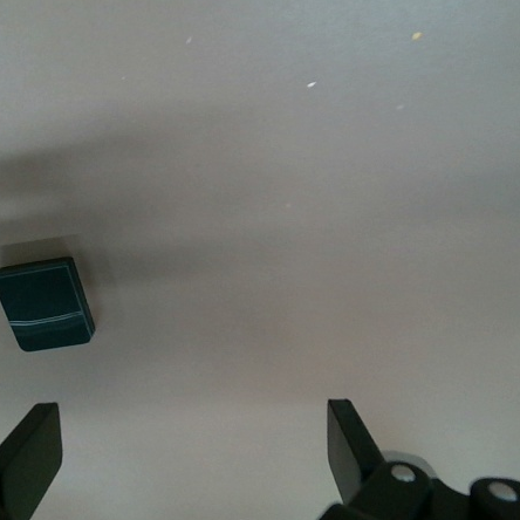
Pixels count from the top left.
the phone sideways distance from gripper:
14.7 centimetres to the left
approach-axis distance from the gripper tips to the phone:
23.8 centimetres
